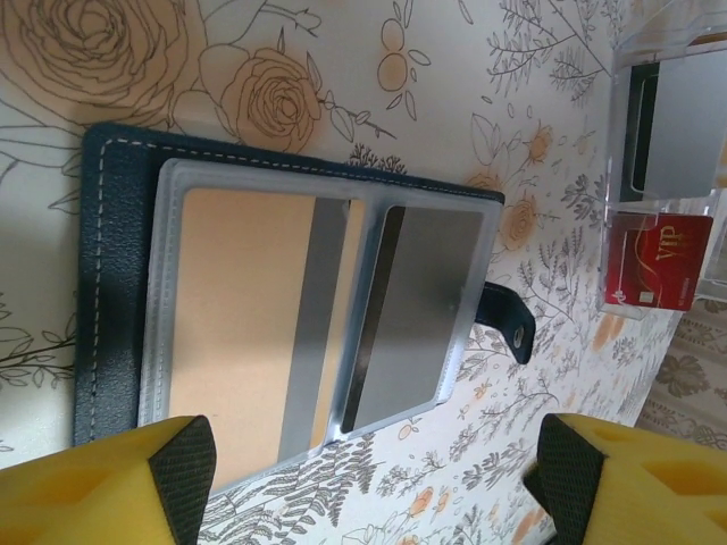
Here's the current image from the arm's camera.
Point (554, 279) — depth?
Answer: around 27.3 centimeters
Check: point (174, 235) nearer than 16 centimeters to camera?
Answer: yep
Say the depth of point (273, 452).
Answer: around 13.8 centimeters
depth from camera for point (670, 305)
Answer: around 32.3 centimeters
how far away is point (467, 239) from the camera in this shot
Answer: around 17.4 centimeters
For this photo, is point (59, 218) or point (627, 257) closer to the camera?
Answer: point (59, 218)
